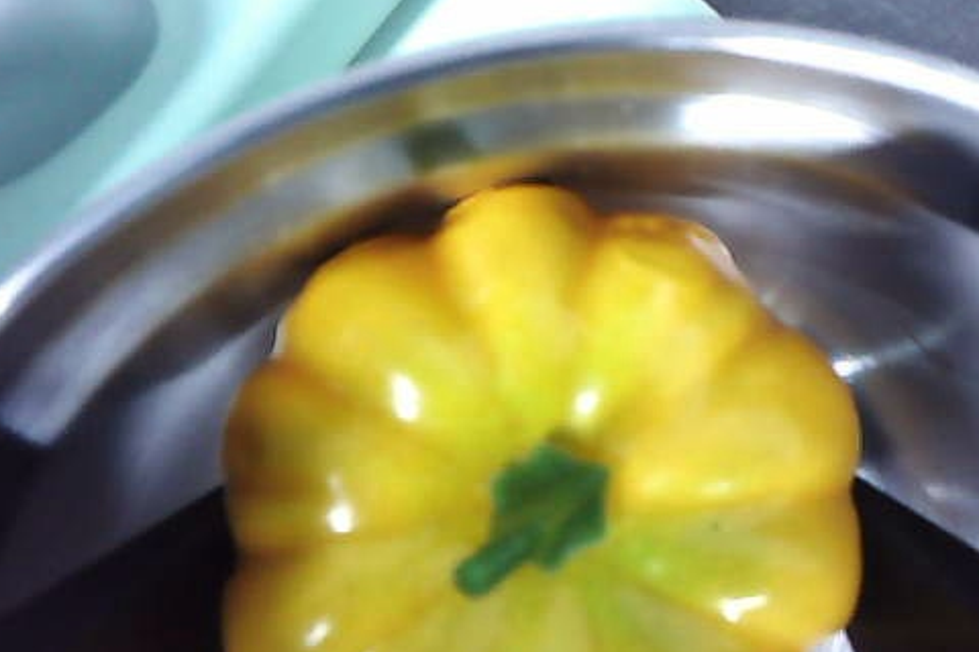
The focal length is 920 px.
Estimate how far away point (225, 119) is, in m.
0.12
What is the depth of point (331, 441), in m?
0.09
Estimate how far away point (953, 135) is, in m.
0.09
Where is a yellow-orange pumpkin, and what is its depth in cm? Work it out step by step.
Position in the image: (541, 490)
Edges: (229, 480), (849, 480)
Size in pixels = 849 - 229 = 620 px
Physical size ≈ 6.3 cm
Distance from the camera = focal length * physical size / size in pixels = 920 * 6.3 / 620 = 9.3 cm
